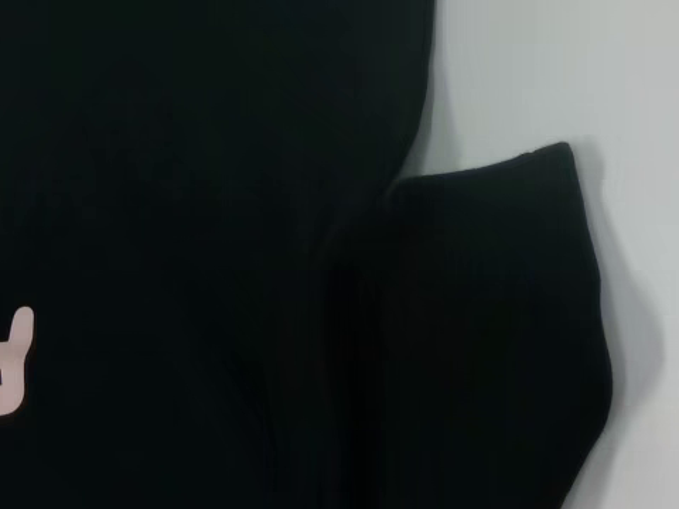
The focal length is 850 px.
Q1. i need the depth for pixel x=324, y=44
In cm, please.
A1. About 33.7 cm.

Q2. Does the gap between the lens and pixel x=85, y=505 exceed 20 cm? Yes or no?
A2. Yes

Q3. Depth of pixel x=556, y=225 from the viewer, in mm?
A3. Maybe 266 mm.

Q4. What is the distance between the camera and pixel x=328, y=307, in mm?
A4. Depth: 297 mm.

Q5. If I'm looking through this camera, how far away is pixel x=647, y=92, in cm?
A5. Approximately 26.6 cm.

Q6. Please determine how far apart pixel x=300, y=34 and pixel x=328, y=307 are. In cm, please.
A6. It's about 11.8 cm.

